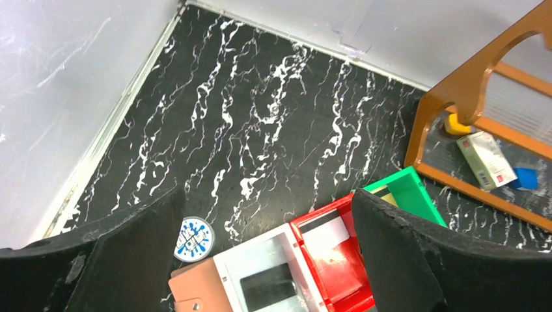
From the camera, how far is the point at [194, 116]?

Around 0.539 m.

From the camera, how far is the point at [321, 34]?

Around 0.618 m.

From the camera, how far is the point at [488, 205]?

Around 0.572 m.

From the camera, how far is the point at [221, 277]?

Around 0.391 m.

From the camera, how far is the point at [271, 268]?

Around 0.476 m.

